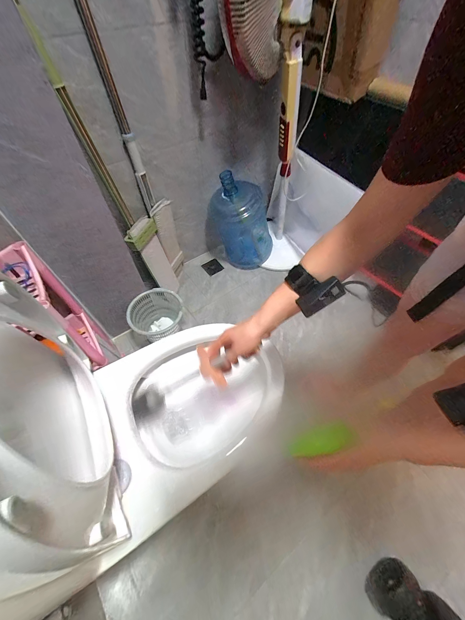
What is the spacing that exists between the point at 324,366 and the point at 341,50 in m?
1.083

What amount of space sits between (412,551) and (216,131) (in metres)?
1.544

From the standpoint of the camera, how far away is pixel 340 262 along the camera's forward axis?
0.366 meters

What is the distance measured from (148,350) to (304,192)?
1002mm

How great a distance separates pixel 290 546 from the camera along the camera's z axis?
75.3cm

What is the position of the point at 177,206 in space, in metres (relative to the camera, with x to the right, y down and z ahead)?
(-0.253, -0.470, 1.132)

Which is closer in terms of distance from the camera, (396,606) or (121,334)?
(396,606)

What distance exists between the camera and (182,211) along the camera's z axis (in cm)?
117.6

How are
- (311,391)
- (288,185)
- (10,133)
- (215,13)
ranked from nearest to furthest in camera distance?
(10,133)
(215,13)
(311,391)
(288,185)

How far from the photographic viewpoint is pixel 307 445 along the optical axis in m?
0.908

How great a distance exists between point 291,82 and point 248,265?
753 millimetres

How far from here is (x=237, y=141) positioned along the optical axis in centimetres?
109.9

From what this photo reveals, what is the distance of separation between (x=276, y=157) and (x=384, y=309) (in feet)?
3.014

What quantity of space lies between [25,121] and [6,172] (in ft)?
0.385

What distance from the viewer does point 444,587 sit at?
2.209ft

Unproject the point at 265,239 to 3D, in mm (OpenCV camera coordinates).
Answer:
(166, -362, 1267)

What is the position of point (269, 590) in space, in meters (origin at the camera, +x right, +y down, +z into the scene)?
(0.103, 0.787, 0.697)

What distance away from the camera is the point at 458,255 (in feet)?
1.456

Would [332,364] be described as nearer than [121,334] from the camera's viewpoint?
Yes

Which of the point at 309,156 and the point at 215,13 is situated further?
the point at 309,156

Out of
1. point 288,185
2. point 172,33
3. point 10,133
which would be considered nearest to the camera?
point 10,133

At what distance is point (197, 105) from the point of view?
0.855 meters

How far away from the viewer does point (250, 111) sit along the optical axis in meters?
1.036
